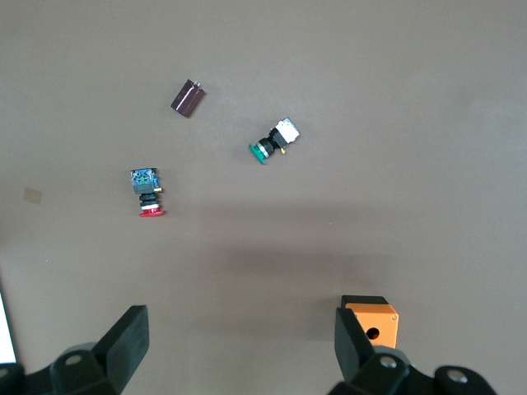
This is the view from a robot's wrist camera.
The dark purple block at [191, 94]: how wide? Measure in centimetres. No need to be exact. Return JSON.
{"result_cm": 3}
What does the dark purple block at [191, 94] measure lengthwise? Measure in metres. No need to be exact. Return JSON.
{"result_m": 0.05}
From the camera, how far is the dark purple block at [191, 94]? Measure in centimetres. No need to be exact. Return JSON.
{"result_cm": 49}
